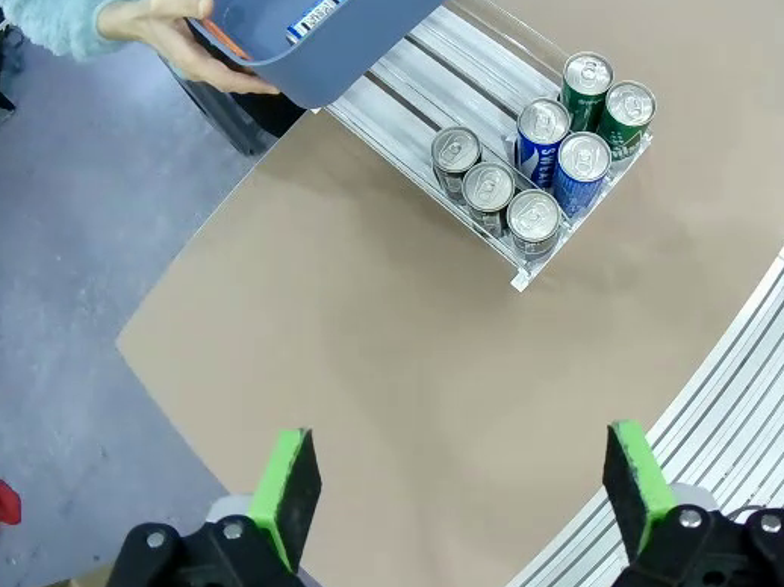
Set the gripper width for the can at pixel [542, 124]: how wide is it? ~4.1 cm.
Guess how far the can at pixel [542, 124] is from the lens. ~51.4 cm.
